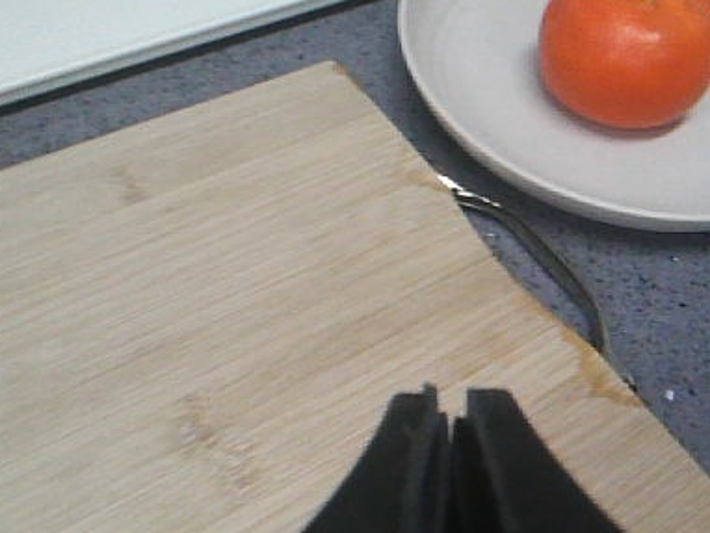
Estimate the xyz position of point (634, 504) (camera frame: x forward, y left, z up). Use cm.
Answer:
(25.3, -7.9, -6.7)

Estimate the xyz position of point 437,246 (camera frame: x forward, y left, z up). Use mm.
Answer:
(309, -28, 7)

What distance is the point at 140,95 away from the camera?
373 mm

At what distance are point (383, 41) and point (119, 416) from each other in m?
0.210

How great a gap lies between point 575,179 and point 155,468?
19.0 cm

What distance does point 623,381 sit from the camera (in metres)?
0.278

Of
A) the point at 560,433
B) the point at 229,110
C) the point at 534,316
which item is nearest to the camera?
the point at 560,433

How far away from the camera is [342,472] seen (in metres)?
0.259

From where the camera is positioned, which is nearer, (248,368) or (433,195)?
(248,368)

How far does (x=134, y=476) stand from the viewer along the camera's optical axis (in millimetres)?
259

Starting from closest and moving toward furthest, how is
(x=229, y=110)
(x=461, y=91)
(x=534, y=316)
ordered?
1. (x=534, y=316)
2. (x=229, y=110)
3. (x=461, y=91)

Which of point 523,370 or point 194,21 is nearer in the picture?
point 523,370

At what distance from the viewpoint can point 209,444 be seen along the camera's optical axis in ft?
0.866

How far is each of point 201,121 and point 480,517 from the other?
0.265 m

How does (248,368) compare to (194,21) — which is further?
(194,21)

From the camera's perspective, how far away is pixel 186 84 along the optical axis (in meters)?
0.378

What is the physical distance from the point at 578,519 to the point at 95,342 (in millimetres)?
222

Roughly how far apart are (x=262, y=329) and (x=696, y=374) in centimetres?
14.4

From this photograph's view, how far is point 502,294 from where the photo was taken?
29.7 cm

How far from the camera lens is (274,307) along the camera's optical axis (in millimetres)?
293

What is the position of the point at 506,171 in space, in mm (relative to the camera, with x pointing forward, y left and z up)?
(323, -54, 34)

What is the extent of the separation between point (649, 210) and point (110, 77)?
0.720 feet

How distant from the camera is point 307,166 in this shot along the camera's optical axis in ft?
1.083
